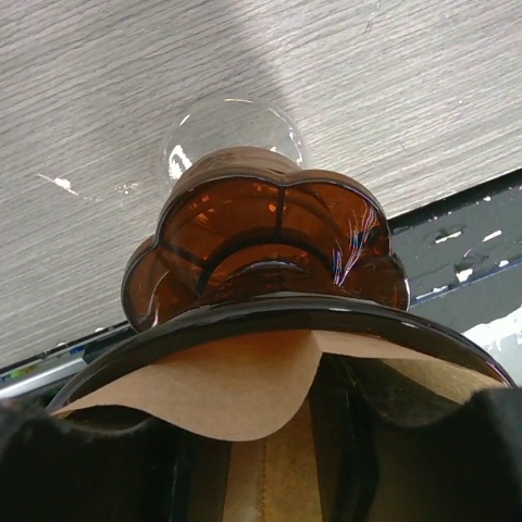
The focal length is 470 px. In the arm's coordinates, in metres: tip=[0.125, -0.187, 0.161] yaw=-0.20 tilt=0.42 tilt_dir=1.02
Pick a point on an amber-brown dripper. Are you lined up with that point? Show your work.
Amber-brown dripper: pixel (270, 227)
Spot straight below the gripper: (239, 177)
Error right in the picture ≈ 0.001 m
Error up in the picture ≈ 0.028 m (measured in the arm's xy plane; from this camera angle, the point appears below the landing spot)
Picture right, in the arm's axes = (cos(yaw), sin(yaw)) = (cos(-0.20), sin(-0.20)) = (0.980, -0.199)
Picture up, in the arm's axes = (-sin(yaw), cos(yaw)) = (0.199, 0.980)
Move = error right * picture right + error up * picture up = 0.001 * (0.980, -0.199) + 0.028 * (0.199, 0.980) = (0.007, 0.027) m
Goal = tip + move = (0.125, -0.187) + (0.007, 0.027) = (0.132, -0.160) m
Length of the move = sqrt(0.007^2 + 0.027^2) = 0.028 m
Lined up (within 0.02 m)? 0.028 >= 0.02, so no
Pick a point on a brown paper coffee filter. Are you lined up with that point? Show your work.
Brown paper coffee filter: pixel (228, 388)
Spot straight below the gripper: (239, 177)
Error right in the picture ≈ -0.016 m
Error up in the picture ≈ 0.029 m (measured in the arm's xy plane; from this camera angle, the point appears below the landing spot)
Picture right, in the arm's axes = (cos(yaw), sin(yaw)) = (cos(-0.20), sin(-0.20)) = (0.980, -0.199)
Picture up, in the arm's axes = (-sin(yaw), cos(yaw)) = (0.199, 0.980)
Move = error right * picture right + error up * picture up = -0.016 * (0.980, -0.199) + 0.029 * (0.199, 0.980) = (-0.010, 0.032) m
Goal = tip + move = (0.125, -0.187) + (-0.010, 0.032) = (0.115, -0.155) m
Length of the move = sqrt((-0.010)^2 + 0.032^2) = 0.034 m
Lined up (within 0.02 m)? 0.034 >= 0.02, so no
